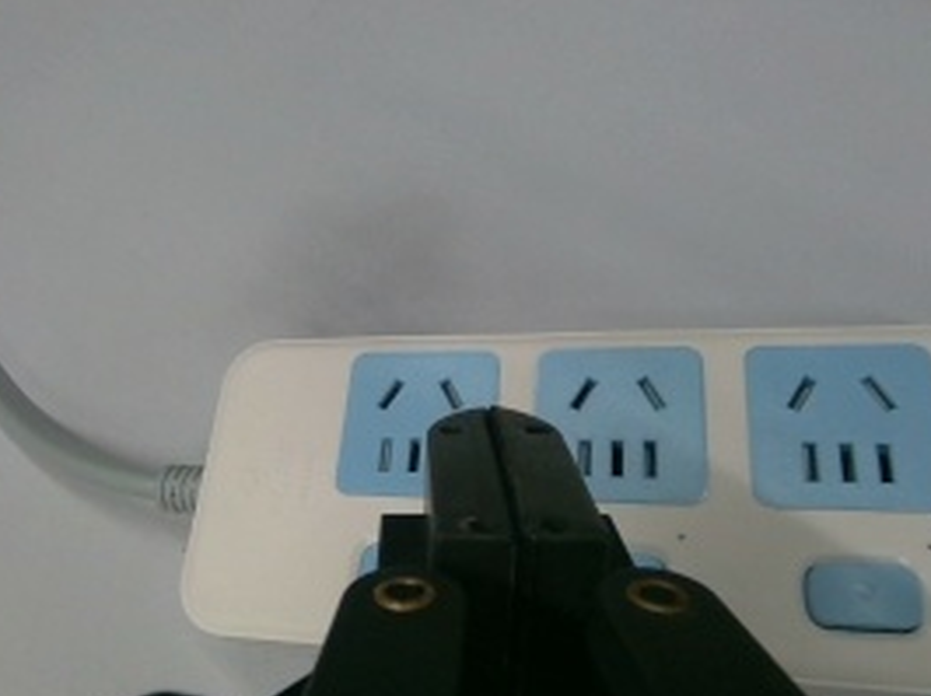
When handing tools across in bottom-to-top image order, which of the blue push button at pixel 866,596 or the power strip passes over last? the power strip
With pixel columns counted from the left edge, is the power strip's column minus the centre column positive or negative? positive
